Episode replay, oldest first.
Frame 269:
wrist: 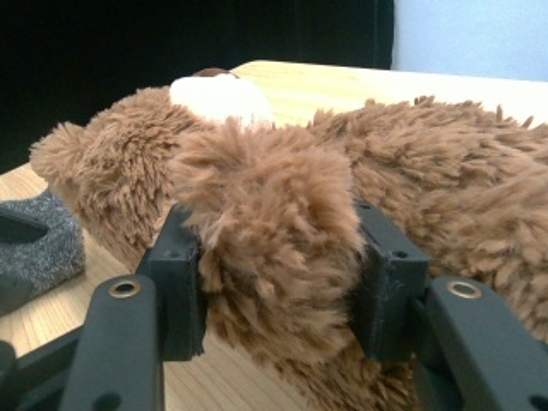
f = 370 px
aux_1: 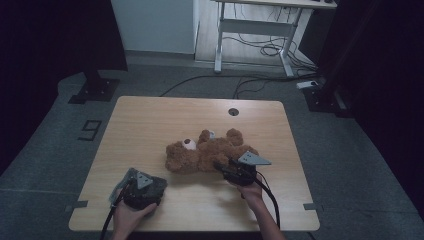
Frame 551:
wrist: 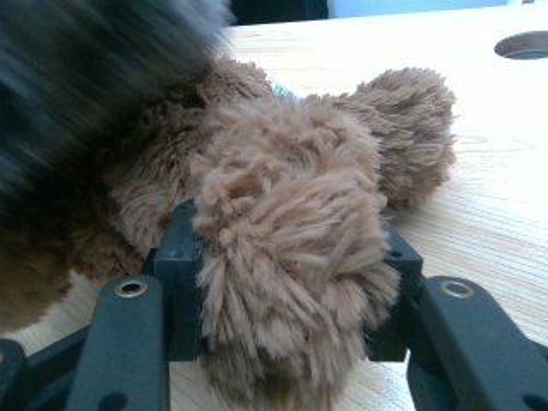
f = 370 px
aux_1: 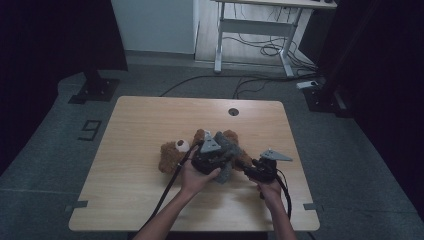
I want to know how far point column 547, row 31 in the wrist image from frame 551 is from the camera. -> From the lens, point column 547, row 31 in the wrist image from frame 551 is about 32.5 centimeters away.
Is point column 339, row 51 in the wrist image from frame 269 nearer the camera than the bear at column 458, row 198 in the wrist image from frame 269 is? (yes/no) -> No
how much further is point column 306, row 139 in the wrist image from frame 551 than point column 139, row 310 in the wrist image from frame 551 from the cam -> Point column 306, row 139 in the wrist image from frame 551 sits deeper in the scene than point column 139, row 310 in the wrist image from frame 551, by 2.4 centimeters.
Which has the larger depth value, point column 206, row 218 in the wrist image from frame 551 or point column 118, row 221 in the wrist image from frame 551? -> Between point column 206, row 218 in the wrist image from frame 551 and point column 118, row 221 in the wrist image from frame 551, the greater distance from the camera belongs to point column 118, row 221 in the wrist image from frame 551.
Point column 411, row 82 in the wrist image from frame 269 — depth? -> The distance from the camera to point column 411, row 82 in the wrist image from frame 269 is 45.5 centimeters.
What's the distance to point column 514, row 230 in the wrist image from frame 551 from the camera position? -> The depth of point column 514, row 230 in the wrist image from frame 551 is 19.1 centimeters.
